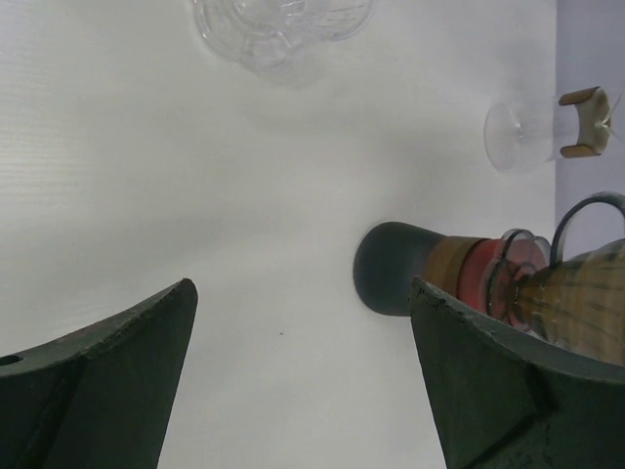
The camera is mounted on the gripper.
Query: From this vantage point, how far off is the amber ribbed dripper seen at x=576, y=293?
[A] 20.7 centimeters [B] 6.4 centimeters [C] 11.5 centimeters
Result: [A]
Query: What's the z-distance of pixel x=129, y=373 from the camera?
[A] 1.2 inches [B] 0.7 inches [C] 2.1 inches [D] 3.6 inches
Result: [D]
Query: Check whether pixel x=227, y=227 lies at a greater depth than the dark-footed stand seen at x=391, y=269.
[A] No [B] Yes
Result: [A]
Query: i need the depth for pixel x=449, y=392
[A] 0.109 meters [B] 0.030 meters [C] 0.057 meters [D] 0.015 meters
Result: [A]
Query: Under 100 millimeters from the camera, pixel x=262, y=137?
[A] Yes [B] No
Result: [B]
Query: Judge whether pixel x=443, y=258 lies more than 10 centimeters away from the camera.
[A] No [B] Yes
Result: [B]
